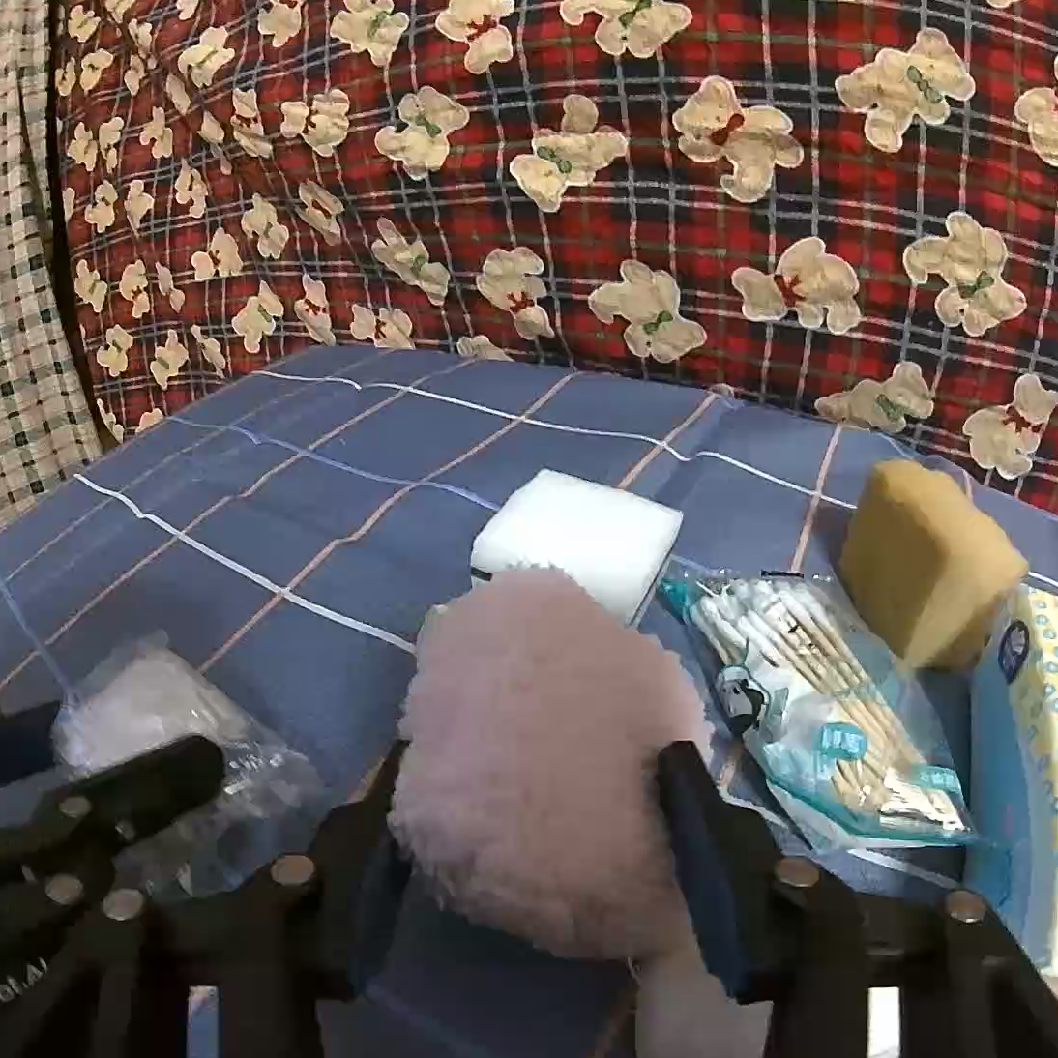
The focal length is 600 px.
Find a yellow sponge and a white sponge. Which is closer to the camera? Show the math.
Yellow sponge: at (930, 566), depth ~ 16.5 cm
White sponge: at (582, 537), depth ~ 19.5 cm
Compare the depths: 16.5 < 19.5
Answer: yellow sponge
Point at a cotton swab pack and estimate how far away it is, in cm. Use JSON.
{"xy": [824, 701], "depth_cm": 14.3}
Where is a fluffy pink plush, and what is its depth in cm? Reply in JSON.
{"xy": [543, 769], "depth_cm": 9.3}
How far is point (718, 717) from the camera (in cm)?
17.7
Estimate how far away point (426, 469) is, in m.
0.297
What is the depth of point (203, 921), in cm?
6.1
